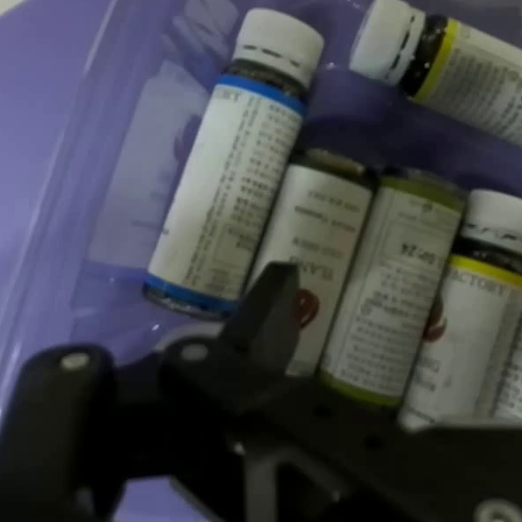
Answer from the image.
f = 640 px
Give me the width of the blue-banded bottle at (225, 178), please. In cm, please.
2.3 cm
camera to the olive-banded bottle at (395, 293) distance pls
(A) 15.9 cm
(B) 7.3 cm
A
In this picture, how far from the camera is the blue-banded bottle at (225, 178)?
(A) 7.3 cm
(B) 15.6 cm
B
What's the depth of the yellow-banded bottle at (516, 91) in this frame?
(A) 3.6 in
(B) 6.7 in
B
